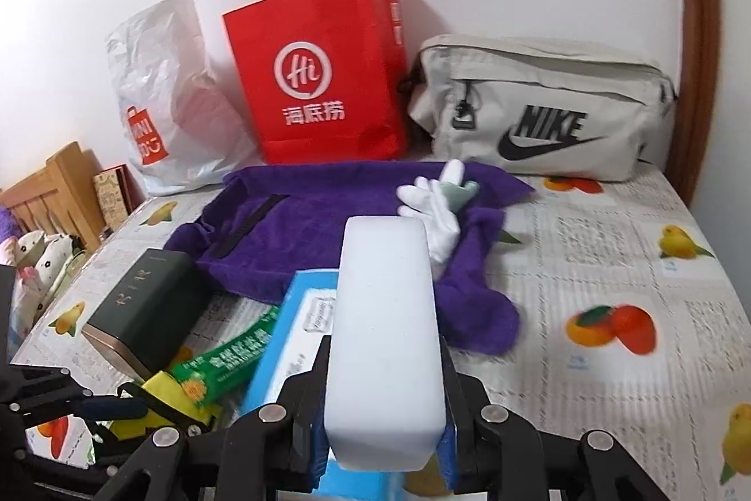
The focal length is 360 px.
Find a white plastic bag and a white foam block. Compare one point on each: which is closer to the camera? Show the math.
White plastic bag: pixel (186, 136), depth ≈ 45.6 cm
White foam block: pixel (383, 393), depth ≈ 8.2 cm
Comparison: 8.2 < 45.6
Answer: white foam block
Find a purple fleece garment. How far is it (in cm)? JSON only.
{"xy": [301, 234], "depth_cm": 39.3}
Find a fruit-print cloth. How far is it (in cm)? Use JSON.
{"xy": [588, 252], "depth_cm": 31.4}
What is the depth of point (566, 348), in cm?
23.9
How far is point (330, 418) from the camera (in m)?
0.078
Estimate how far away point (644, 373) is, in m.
0.204
